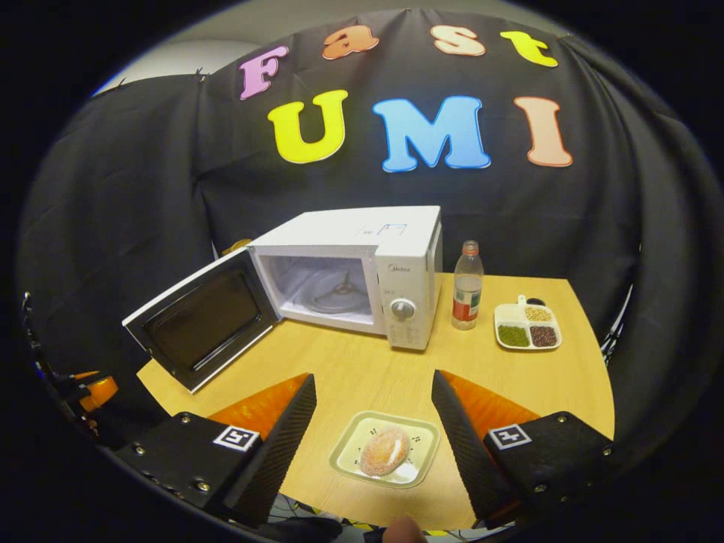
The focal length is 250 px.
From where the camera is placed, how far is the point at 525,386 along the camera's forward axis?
0.30 m

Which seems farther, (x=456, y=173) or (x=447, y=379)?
(x=456, y=173)

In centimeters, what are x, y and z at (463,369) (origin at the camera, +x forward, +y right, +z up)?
(38.1, 18.5, -20.6)

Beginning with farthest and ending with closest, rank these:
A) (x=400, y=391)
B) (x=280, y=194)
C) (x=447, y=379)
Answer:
1. (x=280, y=194)
2. (x=400, y=391)
3. (x=447, y=379)

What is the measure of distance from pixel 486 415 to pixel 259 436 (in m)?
0.10

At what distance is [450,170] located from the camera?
23.88 inches

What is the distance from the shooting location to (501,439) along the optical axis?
0.06m

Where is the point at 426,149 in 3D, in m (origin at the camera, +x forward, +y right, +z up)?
(0.603, 0.183, 0.406)

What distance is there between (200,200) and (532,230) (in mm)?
1332

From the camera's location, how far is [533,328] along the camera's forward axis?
1.317 feet

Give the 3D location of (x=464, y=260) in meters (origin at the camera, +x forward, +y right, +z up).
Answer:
(0.419, 0.191, 0.024)

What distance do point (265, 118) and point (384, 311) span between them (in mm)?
885

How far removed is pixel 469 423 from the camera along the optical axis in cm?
7.8

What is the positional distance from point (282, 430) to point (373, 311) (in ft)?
1.31

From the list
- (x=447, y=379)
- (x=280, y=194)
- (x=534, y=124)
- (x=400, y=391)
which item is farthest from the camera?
(x=280, y=194)

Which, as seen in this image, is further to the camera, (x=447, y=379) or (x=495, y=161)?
(x=495, y=161)

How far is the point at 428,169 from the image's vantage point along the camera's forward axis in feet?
2.06

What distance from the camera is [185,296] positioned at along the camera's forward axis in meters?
0.38

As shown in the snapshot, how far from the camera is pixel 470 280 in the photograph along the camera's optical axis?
0.42 meters

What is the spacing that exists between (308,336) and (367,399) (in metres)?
0.24

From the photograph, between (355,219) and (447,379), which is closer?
(447,379)

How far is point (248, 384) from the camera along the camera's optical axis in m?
0.42

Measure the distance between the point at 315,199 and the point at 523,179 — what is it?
0.68 metres
